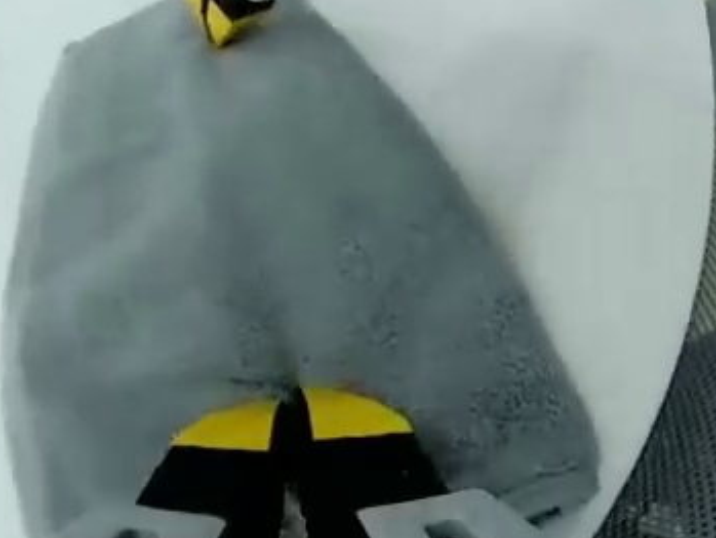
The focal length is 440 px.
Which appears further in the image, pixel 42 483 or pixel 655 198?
pixel 655 198

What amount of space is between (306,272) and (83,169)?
5.14 inches

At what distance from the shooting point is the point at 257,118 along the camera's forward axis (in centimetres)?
17.0

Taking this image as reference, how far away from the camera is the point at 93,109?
19.7 cm

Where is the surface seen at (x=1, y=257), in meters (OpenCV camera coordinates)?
(-0.185, 0.001, 0.173)

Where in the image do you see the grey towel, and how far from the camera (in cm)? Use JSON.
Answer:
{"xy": [267, 245], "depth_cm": 14.4}

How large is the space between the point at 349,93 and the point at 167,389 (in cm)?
13.3

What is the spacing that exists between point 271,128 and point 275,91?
2.2 cm

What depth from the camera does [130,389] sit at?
0.126 meters

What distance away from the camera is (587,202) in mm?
150

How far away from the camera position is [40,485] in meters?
0.115

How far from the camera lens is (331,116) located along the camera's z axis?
0.164m

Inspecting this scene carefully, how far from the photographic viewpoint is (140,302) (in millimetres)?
139

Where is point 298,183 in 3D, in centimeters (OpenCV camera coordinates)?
(-2.1, -3.0, 15.3)

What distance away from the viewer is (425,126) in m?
0.175

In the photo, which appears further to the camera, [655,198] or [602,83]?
[602,83]

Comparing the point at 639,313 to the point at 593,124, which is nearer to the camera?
the point at 639,313

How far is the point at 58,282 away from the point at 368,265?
12.6 cm
